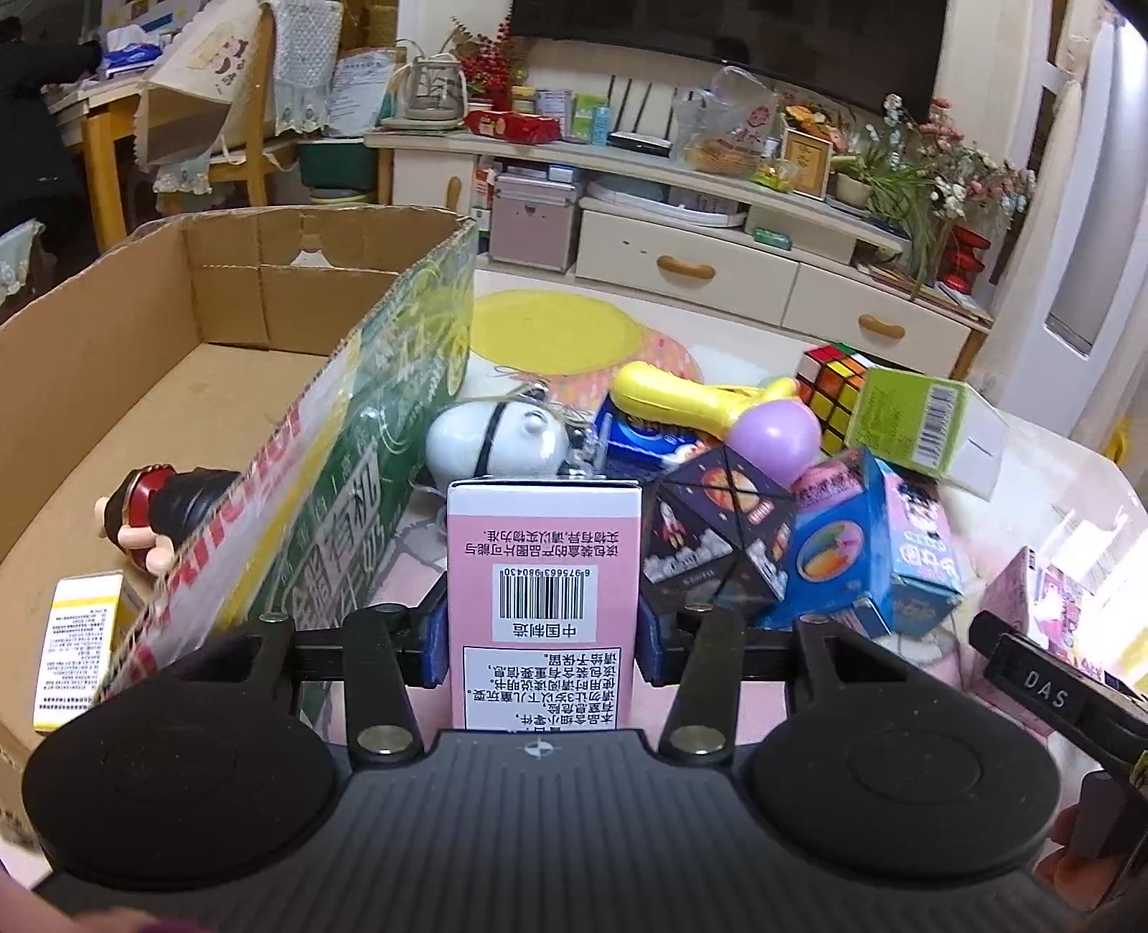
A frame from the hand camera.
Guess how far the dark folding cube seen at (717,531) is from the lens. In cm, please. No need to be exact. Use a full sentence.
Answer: The dark folding cube seen at (717,531) appears at a camera distance of 16 centimetres.
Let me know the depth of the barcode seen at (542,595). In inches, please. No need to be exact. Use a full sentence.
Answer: Seen from the camera, the barcode seen at (542,595) lies at a depth of 5 inches.
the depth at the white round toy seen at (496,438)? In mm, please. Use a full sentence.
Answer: In camera coordinates, the white round toy seen at (496,438) has a depth of 204 millimetres.
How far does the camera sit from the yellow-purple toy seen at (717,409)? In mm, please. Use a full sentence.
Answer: The distance between the lens and the yellow-purple toy seen at (717,409) is 235 millimetres.
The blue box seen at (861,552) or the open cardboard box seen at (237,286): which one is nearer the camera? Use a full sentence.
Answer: Between the blue box seen at (861,552) and the open cardboard box seen at (237,286), the one that comes first in depth is the blue box.
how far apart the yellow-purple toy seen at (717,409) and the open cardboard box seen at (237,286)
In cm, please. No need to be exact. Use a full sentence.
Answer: Measured in 3D, the distance from the yellow-purple toy seen at (717,409) to the open cardboard box seen at (237,286) is 29 centimetres.
